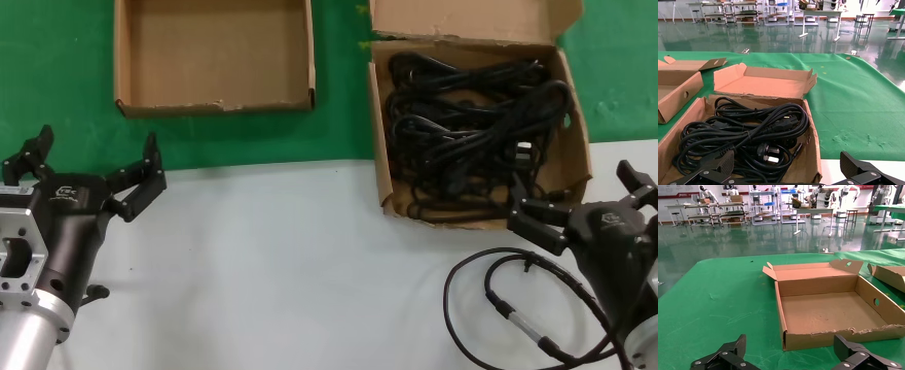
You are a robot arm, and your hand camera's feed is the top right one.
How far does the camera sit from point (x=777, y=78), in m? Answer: 0.502 meters
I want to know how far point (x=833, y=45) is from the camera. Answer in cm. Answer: 291.2 centimeters
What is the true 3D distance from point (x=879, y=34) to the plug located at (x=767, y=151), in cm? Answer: 423.1 centimeters
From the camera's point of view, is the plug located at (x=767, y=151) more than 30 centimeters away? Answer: nope
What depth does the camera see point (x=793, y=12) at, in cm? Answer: 416.6 centimeters
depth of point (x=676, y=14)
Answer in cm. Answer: 526.1 centimeters
